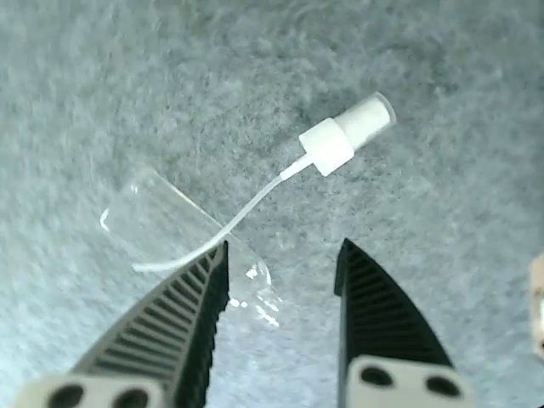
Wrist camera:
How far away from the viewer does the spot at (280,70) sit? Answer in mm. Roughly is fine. Close to 200 millimetres.
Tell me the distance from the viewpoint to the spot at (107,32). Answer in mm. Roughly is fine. Looks like 206 millimetres.
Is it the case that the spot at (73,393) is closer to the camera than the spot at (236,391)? Yes
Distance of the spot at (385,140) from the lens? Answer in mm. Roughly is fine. Roughly 205 millimetres.
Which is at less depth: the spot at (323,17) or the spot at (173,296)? The spot at (173,296), I think.
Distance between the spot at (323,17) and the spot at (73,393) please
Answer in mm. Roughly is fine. My estimate is 185 millimetres.
